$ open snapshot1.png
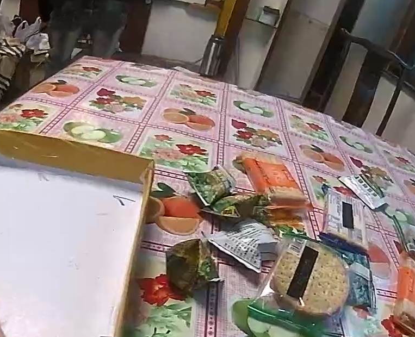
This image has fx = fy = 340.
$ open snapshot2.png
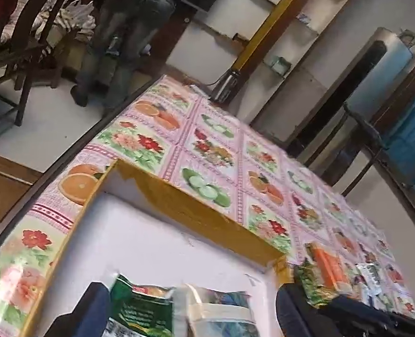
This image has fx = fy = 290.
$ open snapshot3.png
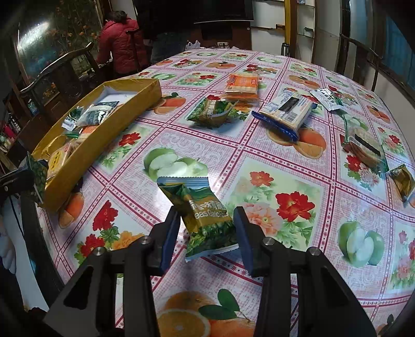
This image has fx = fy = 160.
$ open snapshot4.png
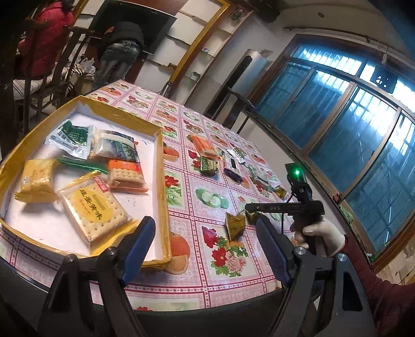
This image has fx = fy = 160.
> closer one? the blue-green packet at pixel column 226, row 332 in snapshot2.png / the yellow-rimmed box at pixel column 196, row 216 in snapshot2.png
the blue-green packet
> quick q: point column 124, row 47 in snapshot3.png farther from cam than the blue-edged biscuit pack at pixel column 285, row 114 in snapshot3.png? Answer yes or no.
yes
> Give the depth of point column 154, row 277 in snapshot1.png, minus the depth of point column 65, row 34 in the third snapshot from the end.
-50 inches
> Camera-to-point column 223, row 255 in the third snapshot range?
around 5 inches
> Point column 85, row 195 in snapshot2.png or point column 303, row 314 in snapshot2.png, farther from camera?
point column 85, row 195 in snapshot2.png
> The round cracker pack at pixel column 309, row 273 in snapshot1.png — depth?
around 11 inches
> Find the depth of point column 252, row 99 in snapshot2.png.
around 95 inches
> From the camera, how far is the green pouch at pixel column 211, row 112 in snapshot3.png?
around 8 inches
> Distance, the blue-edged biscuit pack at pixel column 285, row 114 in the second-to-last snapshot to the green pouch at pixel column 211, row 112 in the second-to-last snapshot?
around 4 inches
